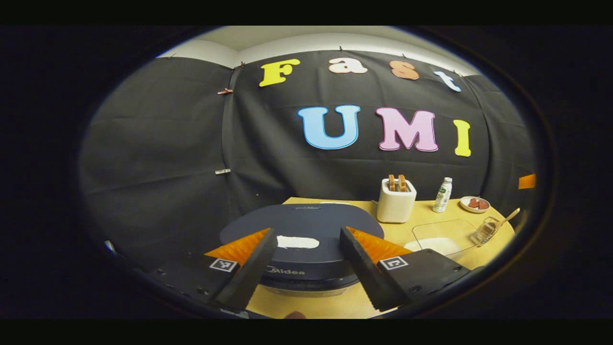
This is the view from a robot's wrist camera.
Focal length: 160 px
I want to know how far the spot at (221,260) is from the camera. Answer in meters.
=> The depth is 0.073 m.
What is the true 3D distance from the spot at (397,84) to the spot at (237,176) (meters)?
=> The distance is about 1.227 m.
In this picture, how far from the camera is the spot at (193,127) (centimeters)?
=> The spot at (193,127) sits about 69.6 cm away.
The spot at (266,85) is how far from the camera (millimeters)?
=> The depth is 785 mm.
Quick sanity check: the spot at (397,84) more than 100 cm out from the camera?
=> Nope
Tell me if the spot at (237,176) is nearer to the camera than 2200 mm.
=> Yep
